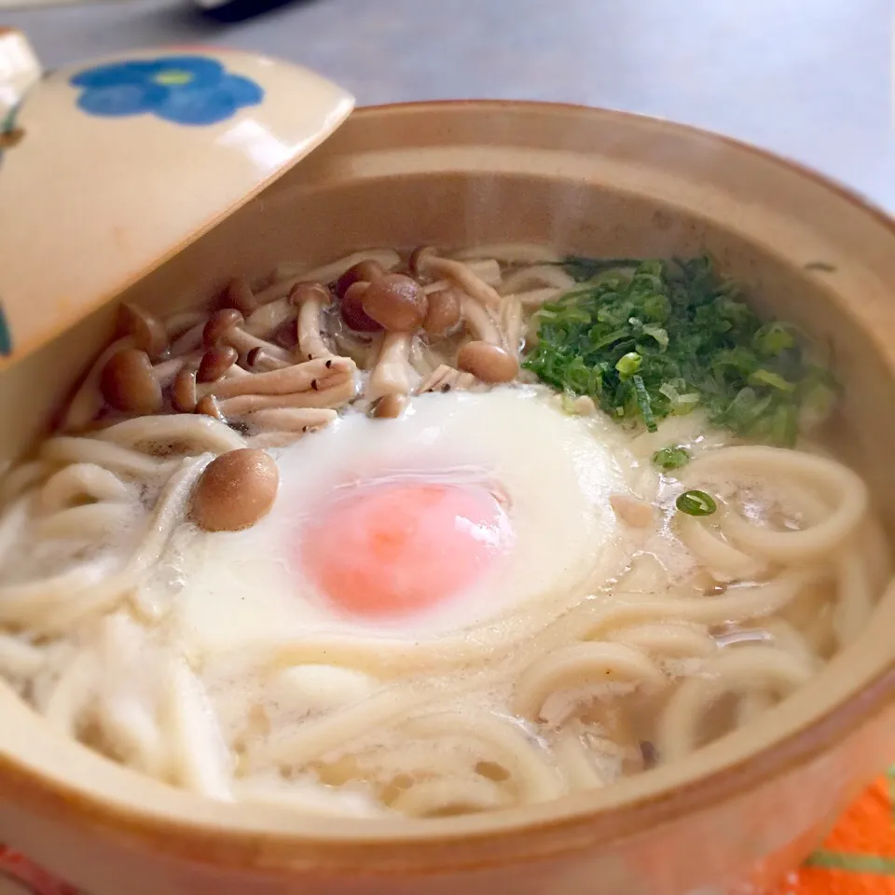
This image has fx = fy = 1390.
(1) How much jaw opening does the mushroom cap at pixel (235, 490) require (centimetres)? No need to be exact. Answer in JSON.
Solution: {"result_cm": 2}
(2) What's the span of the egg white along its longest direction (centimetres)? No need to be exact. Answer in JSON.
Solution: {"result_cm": 9}
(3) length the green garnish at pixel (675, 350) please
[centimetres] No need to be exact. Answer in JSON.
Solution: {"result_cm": 6}
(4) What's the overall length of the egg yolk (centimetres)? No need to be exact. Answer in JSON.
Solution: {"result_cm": 4}
